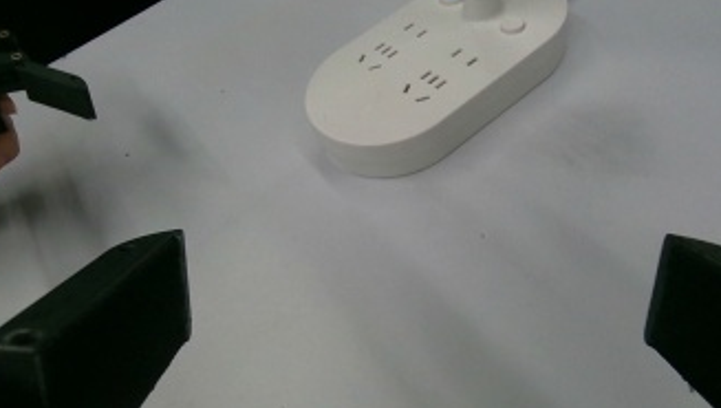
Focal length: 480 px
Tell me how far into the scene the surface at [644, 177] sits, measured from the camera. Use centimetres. 23.8 cm
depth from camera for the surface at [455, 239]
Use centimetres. 24.6 cm
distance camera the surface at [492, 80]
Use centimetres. 26.2 cm
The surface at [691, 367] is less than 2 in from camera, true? nope
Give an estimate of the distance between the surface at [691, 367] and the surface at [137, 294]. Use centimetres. 9.3 cm
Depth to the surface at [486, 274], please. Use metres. 0.230 m
